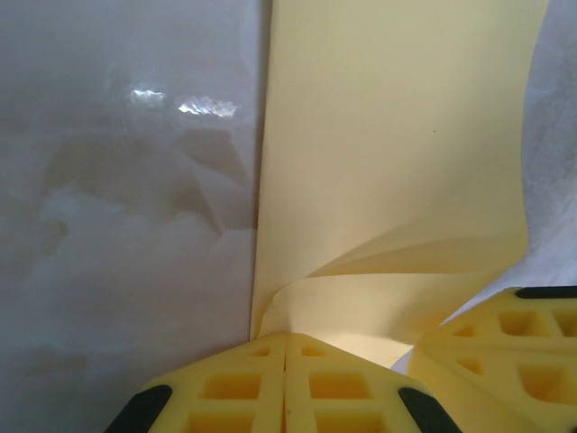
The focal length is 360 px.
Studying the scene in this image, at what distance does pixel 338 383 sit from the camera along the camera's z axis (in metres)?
0.071

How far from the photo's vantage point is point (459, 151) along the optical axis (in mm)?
104

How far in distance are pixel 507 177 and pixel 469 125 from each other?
3.5 centimetres

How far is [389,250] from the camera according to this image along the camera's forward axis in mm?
101

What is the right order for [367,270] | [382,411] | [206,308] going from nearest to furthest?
[382,411]
[206,308]
[367,270]

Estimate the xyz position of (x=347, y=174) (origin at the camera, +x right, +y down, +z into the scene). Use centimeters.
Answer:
(1.5, -1.1, 8.4)

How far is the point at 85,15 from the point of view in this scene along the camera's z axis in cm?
4.9

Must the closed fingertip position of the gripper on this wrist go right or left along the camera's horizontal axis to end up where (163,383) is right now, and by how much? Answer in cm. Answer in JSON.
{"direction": "left", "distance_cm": 2.2}

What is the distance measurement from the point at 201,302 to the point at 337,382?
0.106ft

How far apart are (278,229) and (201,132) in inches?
1.08

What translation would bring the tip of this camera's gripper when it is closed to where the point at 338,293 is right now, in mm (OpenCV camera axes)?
(14, -14, 1)

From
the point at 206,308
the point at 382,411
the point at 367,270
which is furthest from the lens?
the point at 367,270

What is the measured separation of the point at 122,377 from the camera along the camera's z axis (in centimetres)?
7.2

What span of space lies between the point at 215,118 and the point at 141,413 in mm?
50

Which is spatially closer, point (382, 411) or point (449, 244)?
point (382, 411)

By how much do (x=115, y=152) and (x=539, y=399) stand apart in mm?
92

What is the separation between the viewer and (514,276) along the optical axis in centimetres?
16.7

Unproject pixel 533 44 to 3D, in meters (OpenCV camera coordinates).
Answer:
(0.077, -0.053, 0.107)

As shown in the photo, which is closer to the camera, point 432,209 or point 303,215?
point 303,215

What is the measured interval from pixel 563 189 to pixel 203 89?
6.93 inches

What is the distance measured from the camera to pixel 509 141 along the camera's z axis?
4.61 inches

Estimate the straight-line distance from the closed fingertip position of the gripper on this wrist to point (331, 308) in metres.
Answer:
0.016

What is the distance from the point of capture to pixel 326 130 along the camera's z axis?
77mm

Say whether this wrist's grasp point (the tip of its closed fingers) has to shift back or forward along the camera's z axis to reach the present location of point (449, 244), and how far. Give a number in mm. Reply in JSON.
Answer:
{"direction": "forward", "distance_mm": 23}

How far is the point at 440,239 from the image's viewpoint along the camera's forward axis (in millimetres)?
113

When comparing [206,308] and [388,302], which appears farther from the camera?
[388,302]

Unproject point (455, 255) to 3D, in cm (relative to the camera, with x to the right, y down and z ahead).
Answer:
(6.0, 1.2, 12.2)
